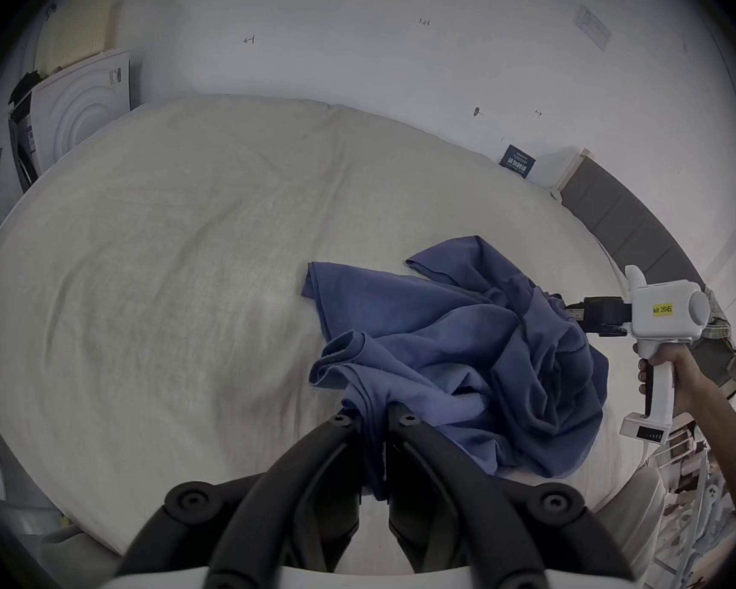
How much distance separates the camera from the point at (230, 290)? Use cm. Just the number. 19.5
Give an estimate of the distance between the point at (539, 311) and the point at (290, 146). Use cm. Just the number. 46.4
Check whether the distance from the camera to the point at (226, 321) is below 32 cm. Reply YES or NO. YES.
